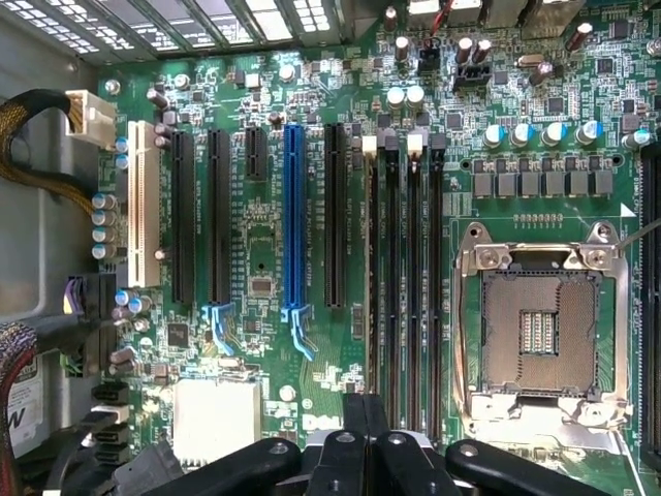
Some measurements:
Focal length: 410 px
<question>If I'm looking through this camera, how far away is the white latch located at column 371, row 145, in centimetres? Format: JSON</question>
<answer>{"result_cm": 18.5}</answer>
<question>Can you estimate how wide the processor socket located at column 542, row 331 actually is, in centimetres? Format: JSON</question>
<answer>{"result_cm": 4.9}</answer>
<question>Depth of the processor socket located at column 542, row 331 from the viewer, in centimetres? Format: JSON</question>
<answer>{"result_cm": 19.0}</answer>
